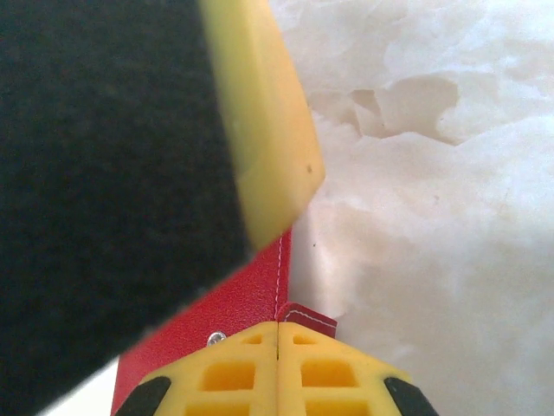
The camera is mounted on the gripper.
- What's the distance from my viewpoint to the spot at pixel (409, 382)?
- The camera is 2.4 in from the spot at pixel (409, 382).
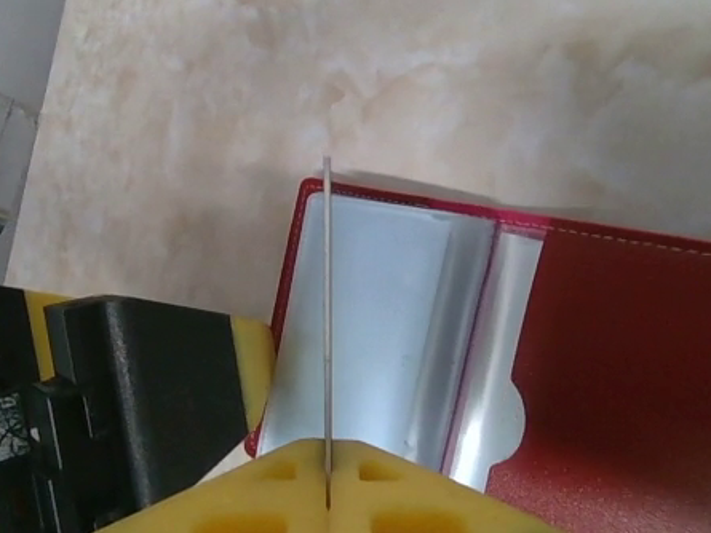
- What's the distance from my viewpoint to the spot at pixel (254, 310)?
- The camera is 9.9 in from the spot at pixel (254, 310).
